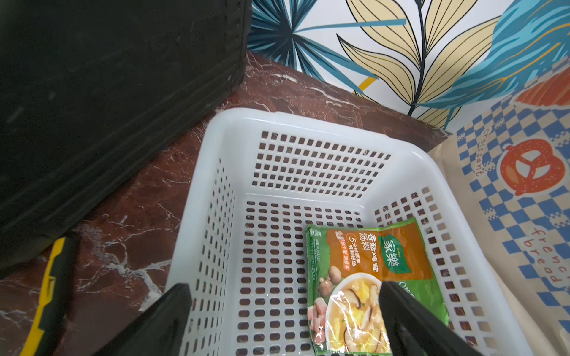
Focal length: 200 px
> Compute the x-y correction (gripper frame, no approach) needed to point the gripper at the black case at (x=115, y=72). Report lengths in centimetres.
left 12.9; up 8.7
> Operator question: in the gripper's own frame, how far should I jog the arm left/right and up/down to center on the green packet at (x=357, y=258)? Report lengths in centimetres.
right 8.6; down 9.9
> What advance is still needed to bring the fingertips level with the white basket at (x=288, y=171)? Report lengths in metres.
0.162
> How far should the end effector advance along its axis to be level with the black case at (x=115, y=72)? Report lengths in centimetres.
10.8
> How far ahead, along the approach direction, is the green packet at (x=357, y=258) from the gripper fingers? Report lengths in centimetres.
10.8
